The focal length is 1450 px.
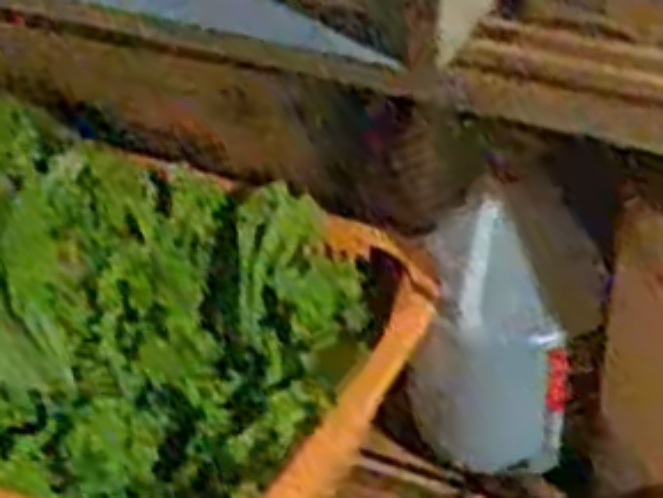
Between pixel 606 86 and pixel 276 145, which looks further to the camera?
pixel 276 145

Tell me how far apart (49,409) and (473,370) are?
313 millimetres

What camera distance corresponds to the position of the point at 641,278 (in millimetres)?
947

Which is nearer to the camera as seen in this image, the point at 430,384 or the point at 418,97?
the point at 418,97

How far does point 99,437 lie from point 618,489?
37.4 cm

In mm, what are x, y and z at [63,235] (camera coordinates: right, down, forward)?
(-191, -10, 1029)

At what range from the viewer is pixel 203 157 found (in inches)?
42.64

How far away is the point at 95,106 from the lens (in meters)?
1.067

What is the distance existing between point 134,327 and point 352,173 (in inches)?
7.55

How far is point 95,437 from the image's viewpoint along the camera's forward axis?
38.76 inches

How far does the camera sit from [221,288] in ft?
3.674

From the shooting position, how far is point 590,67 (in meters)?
0.867

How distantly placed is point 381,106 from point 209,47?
0.390 ft

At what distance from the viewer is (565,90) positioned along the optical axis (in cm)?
88.3

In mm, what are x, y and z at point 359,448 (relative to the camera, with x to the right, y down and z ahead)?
(21, 152, 1104)

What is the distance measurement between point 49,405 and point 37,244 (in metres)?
0.116

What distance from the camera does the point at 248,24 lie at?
0.946m

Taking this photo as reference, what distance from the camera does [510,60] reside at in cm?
87.3

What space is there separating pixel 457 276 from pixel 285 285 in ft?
0.453

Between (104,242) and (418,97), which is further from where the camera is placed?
(104,242)

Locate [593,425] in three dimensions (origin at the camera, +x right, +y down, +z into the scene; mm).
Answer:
(188, 127, 1051)
